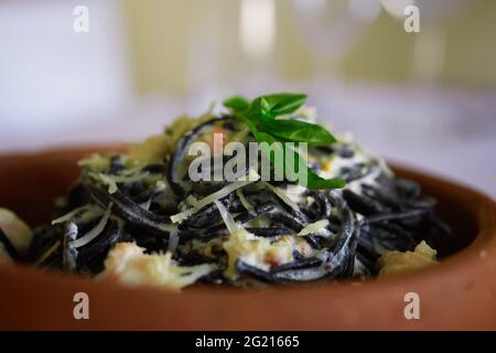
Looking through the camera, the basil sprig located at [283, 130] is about 36.4 cm away.
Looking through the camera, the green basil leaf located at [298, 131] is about 36.2 cm away.
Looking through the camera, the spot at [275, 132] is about 36.5 cm away.
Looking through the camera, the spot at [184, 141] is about 37.5 cm away.
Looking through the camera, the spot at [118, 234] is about 34.8 cm away.
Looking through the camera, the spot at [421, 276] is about 30.6 cm away.
